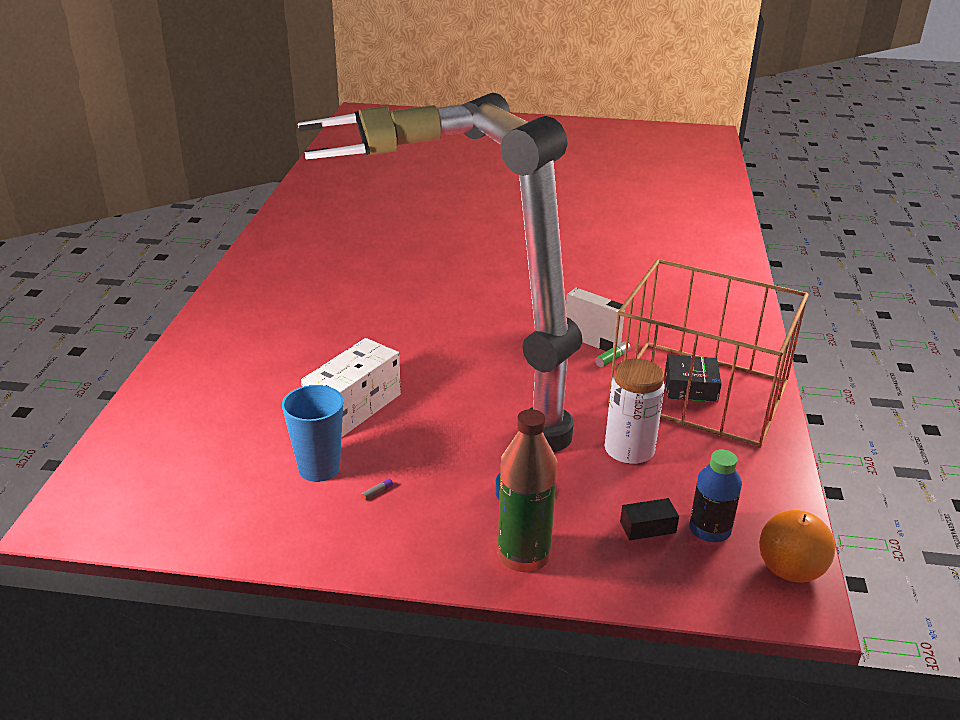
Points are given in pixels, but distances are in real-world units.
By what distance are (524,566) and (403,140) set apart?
646 mm

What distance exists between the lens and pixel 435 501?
4.027 ft

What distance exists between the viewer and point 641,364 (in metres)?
1.26

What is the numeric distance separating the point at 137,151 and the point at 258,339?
6.977 ft

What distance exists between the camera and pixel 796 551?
3.531 feet

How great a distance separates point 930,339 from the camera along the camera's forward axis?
2.82 meters

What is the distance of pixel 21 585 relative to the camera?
0.74m

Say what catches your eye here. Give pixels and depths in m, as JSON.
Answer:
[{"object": "cup", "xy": [315, 434], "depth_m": 1.201}, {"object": "block", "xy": [649, 519], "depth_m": 1.164}]

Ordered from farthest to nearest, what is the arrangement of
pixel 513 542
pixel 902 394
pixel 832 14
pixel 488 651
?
pixel 832 14
pixel 902 394
pixel 513 542
pixel 488 651

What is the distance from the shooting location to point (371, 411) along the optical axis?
1.37m

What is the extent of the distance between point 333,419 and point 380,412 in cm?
18.5

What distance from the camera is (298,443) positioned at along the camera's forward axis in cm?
121.7

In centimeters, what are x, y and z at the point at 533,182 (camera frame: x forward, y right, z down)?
(113.0, 6.3, -20.9)

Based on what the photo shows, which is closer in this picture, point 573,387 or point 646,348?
point 573,387

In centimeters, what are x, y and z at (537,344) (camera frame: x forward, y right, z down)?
(122.8, 7.3, -2.0)

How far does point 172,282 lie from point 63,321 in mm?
353

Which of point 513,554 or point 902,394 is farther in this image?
point 902,394

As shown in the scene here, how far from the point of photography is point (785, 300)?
3.00 m
